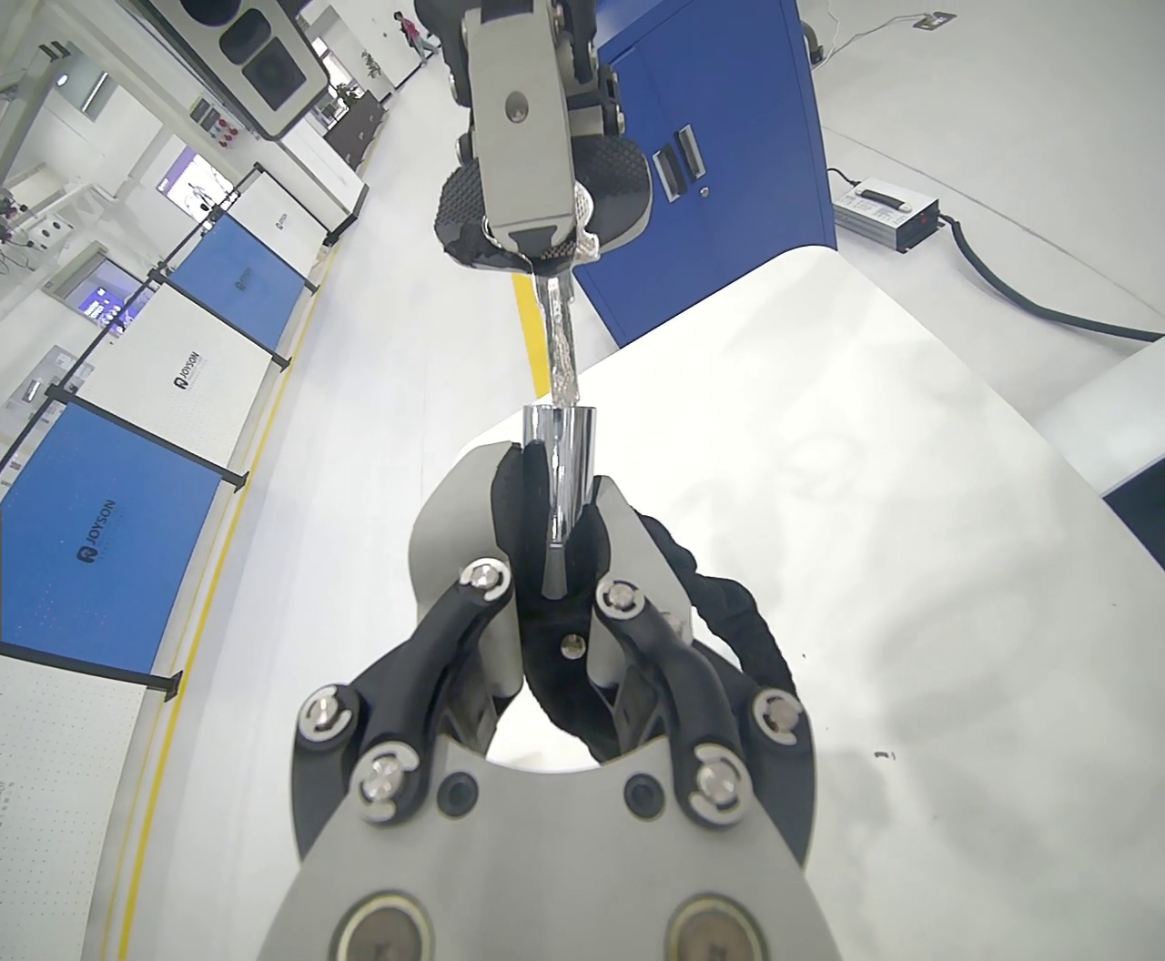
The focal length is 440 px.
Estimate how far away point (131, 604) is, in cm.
225.5
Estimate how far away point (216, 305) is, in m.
3.47
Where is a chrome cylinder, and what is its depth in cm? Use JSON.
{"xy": [564, 431], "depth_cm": 10.6}
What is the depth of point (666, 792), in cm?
5.7
